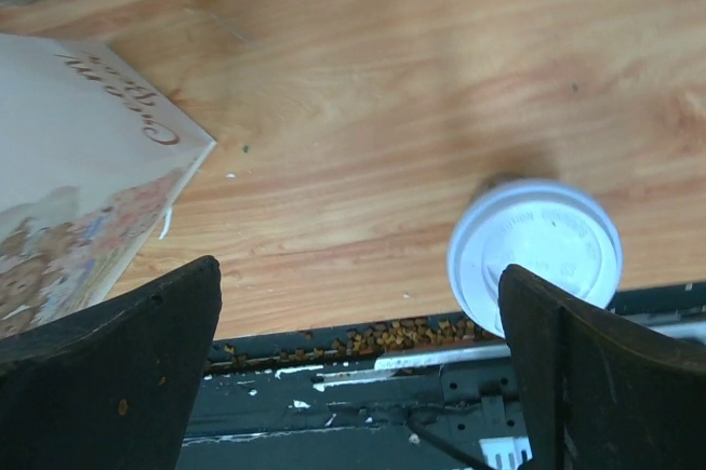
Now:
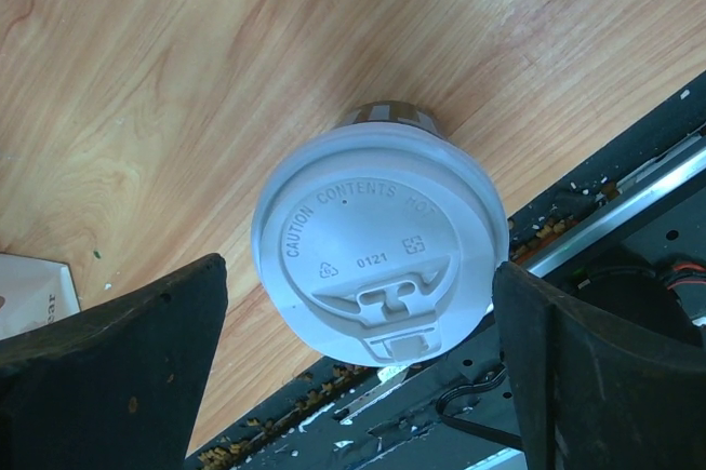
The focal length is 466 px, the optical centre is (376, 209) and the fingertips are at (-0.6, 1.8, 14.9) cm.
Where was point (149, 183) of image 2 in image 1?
[336, 128]
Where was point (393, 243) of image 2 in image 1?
[558, 262]
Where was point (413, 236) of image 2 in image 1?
[573, 264]
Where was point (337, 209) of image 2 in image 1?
[547, 225]
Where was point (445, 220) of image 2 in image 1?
[598, 268]
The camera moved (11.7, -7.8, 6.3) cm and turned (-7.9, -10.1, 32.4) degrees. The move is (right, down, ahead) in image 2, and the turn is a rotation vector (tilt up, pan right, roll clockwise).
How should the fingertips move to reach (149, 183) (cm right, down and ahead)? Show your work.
Match in image 1: (336, 128)
Lens distortion: small
Corrected for the turn = (336, 128) rotated by (7.9, 10.1, -32.4) degrees = (358, 76)
Parallax in x = 358 − 149 = 209 px
Pixels from centre = 358 − 376 = -18 px
Depth = (focal length × move right − pixels from centre × move ahead) ÷ parallax = (466 × 11.7 − (-18) × 6.3) ÷ 209 = (5452.2 − (-113.4)) ÷ 209 = 5565.6 ÷ 209 = 26.6 cm
Right of the camera = (x − centre x) × depth ÷ focal length = (149 − 376) × 26.6 ÷ 466 = -13.0 cm
Down from the camera = (y − centre y) × depth ÷ focal length = (183 − 209) × 26.6 ÷ 466 = -1.5 cm
Offset = (right, down, depth) − fingertips = (-13.0, -1.5, 26.6) − (-0.6, 1.8, 14.9) = (-12.4, -3.3, 11.7) cm
Between the fingers? no
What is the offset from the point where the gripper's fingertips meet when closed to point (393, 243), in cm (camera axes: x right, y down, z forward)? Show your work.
Match in image 1: (558, 262)
Lens distortion: small
Corrected for the turn = (558, 262) rotated by (7.9, 10.1, -32.4) degrees = (640, 62)
Parallax in x = 640 − 393 = 247 px
Pixels from centre = 640 − 376 = 264 px
Depth = (focal length × move right − pixels from centre × move ahead) ÷ parallax = (466 × 11.7 − 264 × 6.3) ÷ 247 = (5452.2 − 1663.2) ÷ 247 = 3789 ÷ 247 = 15.3 cm
Right of the camera = (x − centre x) × depth ÷ focal length = (393 − 376) × 15.3 ÷ 466 = 0.6 cm
Down from the camera = (y − centre y) × depth ÷ focal length = (243 − 209) × 15.3 ÷ 466 = 1.1 cm
Offset = (right, down, depth) − fingertips = (0.6, 1.1, 15.3) − (-0.6, 1.8, 14.9) = (1.2, -0.7, 0.4) cm
Between the fingers? maybe
